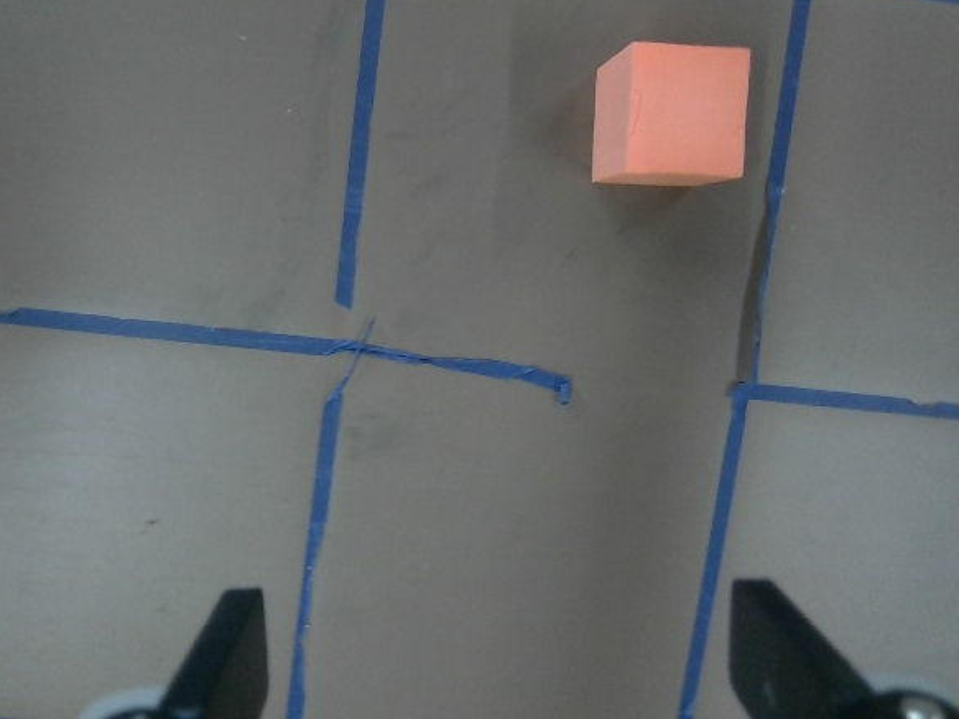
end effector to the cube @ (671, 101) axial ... 8.8 inches.
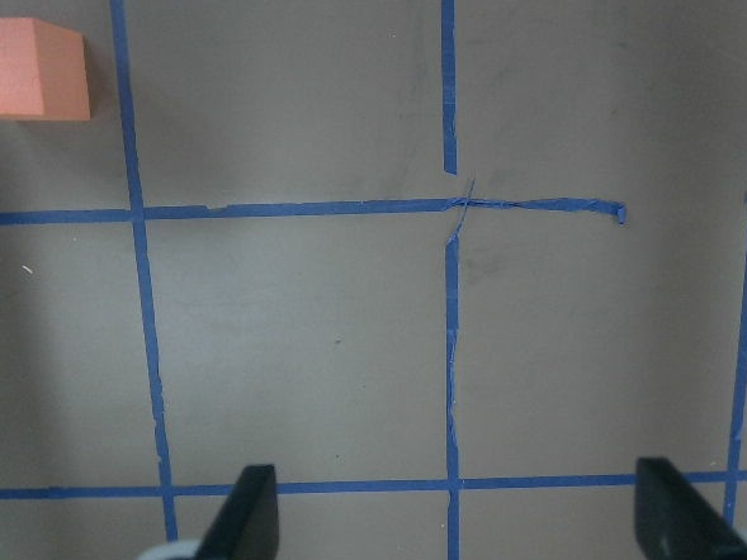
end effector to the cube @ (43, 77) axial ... 9.7 inches.
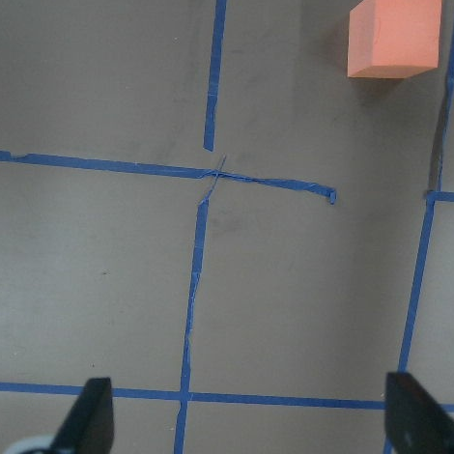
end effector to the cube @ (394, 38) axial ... 9.7 inches.
